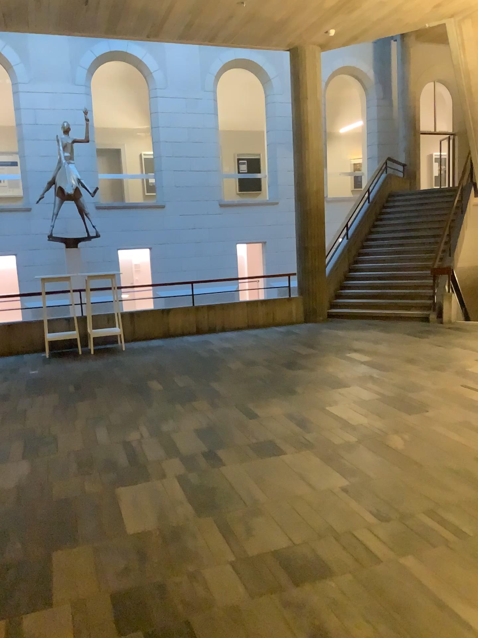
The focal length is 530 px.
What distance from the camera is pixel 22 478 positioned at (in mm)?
3619

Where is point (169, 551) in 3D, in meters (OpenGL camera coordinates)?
(-0.35, -1.22, -2.70)

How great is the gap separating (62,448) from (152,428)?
2.40 feet

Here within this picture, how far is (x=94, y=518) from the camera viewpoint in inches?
120

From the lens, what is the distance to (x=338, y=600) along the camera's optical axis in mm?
2270

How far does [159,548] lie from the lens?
273 cm

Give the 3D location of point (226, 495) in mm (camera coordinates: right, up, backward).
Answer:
(-70, -1126, -3244)

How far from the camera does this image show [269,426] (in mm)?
4395

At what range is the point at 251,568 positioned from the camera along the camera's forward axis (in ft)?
8.30

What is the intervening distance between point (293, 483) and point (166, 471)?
881 mm

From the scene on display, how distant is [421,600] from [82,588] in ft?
4.95

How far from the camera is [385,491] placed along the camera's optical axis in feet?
10.6

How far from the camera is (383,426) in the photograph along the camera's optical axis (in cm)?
426

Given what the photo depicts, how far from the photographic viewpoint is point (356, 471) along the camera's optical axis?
351cm

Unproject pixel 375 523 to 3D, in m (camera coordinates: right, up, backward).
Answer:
(0.75, -1.14, -2.86)
